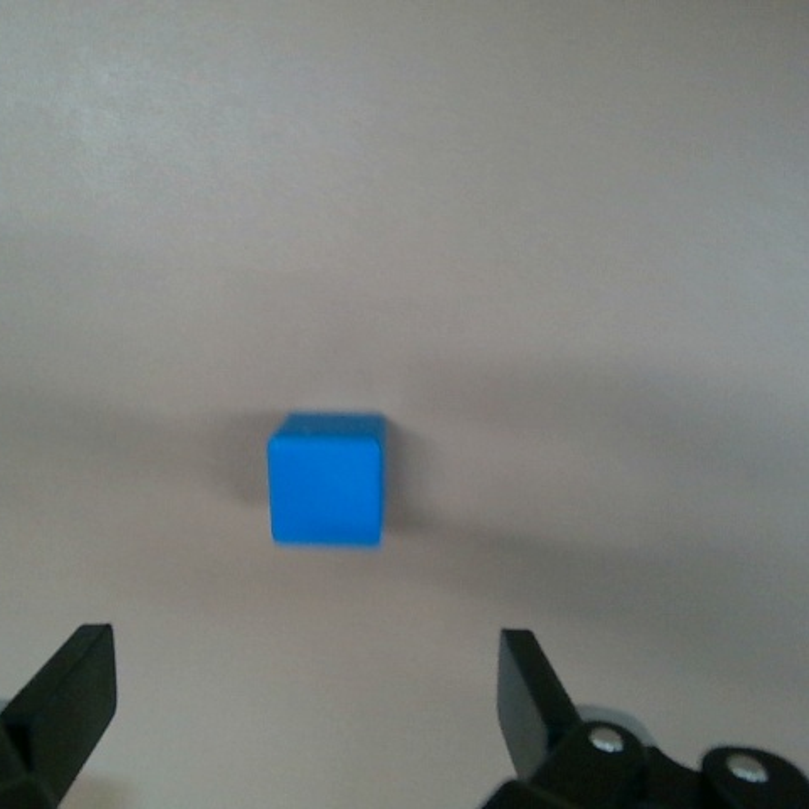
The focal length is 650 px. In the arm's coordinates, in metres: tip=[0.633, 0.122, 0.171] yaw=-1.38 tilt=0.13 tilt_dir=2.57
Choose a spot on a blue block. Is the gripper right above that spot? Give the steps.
Blue block: pixel (327, 479)
Going straight down, the gripper lands at: (353, 490)
Error right in the picture ≈ -0.010 m
Error up in the picture ≈ 0.004 m
Picture right, in the arm's axes = (cos(yaw), sin(yaw)) = (cos(-1.38), sin(-1.38)) = (0.190, -0.982)
Picture up, in the arm's axes = (-sin(yaw), cos(yaw)) = (0.982, 0.190)
Move = error right · picture right + error up · picture up = -0.010 · (0.190, -0.982) + 0.004 · (0.982, 0.190) = (0.002, 0.011) m
New position = tip + move = (0.633, 0.122) + (0.002, 0.011) = (0.635, 0.133) m
Length of the move = √(0.002² + 0.011²) = 0.011 m
Lined up (within 0.02 m)? 0.011 < 0.02, so yes
